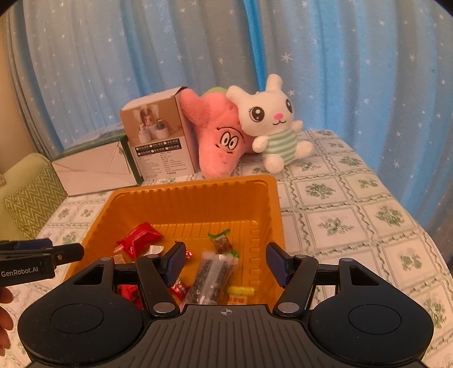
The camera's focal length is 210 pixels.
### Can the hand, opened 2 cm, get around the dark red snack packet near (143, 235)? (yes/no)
No

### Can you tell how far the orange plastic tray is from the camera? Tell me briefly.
Depth: 33.0 cm.

